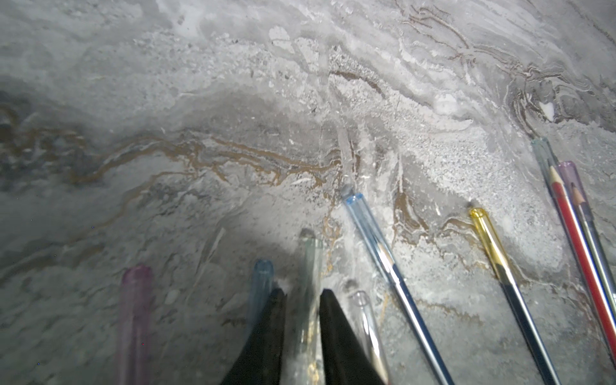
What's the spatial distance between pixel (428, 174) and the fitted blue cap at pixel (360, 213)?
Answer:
About 5.9 centimeters apart.
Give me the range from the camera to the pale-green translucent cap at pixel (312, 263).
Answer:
Approximately 10.4 centimeters.
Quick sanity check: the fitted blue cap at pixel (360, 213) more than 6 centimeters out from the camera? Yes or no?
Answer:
Yes.
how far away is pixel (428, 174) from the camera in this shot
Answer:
Pixel (428, 174) sits about 13.7 centimeters away.
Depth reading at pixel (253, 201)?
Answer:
Approximately 10.0 centimeters.
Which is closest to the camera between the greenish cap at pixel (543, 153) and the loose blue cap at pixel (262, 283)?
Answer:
The loose blue cap, I think.
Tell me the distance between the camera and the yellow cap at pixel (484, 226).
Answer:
The camera is 13.7 centimeters from the yellow cap at pixel (484, 226).
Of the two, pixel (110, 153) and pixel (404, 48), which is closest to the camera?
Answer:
Pixel (110, 153), by the look of it.
